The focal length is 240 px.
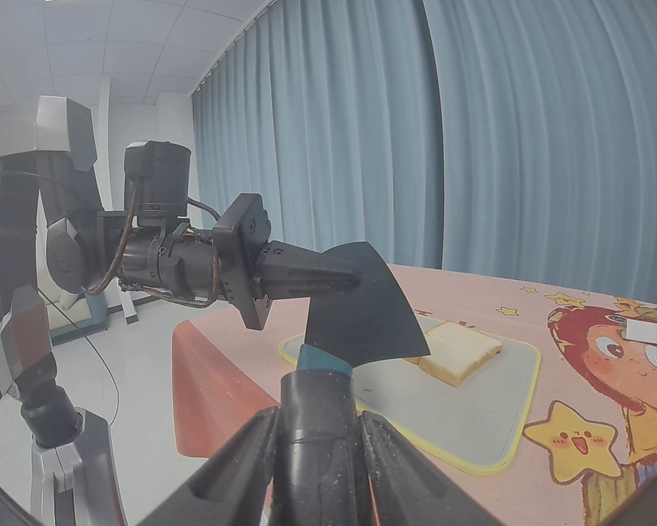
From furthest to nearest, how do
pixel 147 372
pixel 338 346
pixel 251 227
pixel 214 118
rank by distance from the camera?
pixel 214 118 > pixel 147 372 > pixel 251 227 > pixel 338 346

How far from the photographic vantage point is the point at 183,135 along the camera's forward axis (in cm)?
285.2

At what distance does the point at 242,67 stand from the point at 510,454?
2.85 m

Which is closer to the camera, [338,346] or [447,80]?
[338,346]

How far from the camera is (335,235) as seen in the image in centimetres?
154.9

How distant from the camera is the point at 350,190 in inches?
56.69

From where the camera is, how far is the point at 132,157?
0.496ft

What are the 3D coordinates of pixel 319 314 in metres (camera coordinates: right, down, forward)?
(-0.005, 0.028, 0.129)

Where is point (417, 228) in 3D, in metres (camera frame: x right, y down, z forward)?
(0.422, -0.167, 1.127)

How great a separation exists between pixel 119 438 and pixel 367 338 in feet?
5.05

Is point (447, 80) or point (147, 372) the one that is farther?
point (147, 372)

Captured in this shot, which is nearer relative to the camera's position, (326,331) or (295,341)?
(326,331)

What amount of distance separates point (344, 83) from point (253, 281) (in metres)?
1.54

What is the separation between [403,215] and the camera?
1182mm

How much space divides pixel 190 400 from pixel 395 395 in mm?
332

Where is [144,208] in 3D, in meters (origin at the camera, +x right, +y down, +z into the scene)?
(-0.146, -0.047, 0.165)

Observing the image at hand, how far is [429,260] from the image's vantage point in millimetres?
1117

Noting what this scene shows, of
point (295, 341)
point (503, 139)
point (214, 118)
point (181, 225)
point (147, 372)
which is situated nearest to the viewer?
point (181, 225)

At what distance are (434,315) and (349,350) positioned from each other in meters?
0.28

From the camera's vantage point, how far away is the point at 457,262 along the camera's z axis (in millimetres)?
1025

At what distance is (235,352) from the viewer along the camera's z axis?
0.898 ft

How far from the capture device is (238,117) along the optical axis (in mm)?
2070

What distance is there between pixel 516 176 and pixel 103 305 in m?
3.98
